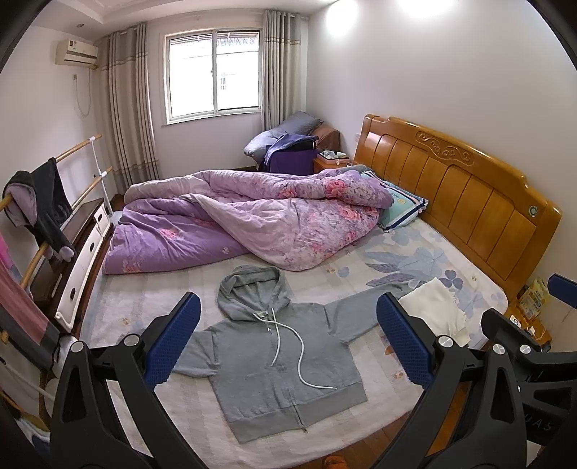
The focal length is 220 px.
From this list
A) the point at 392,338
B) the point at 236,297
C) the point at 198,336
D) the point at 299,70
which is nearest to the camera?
the point at 392,338

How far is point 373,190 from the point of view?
1106 millimetres

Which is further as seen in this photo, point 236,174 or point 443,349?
point 236,174

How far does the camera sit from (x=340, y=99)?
7.169ft

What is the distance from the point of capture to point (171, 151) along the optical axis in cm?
267.1

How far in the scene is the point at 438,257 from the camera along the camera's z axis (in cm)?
102.6

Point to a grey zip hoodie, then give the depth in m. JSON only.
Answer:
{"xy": [274, 364], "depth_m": 0.612}

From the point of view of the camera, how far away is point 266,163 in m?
2.293

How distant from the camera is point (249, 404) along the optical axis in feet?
1.613

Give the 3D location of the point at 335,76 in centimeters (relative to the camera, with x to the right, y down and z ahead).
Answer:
(54.8, -188.6, 213.3)

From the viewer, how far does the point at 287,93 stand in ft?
9.164

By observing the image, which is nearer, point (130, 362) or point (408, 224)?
point (130, 362)

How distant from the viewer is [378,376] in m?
0.566

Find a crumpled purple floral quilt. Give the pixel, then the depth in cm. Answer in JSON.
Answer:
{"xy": [252, 220], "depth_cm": 101.1}

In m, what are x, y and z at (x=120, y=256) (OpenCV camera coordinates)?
(-0.823, 0.117, 0.828)

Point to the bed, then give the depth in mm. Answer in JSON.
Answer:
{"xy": [415, 253], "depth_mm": 1072}

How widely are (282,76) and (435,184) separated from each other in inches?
103.33

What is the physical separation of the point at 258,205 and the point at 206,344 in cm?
71.5

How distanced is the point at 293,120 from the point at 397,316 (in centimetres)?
304.8

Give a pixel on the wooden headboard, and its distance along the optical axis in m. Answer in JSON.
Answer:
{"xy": [469, 217], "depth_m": 0.963}

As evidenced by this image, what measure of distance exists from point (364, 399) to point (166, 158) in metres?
3.372
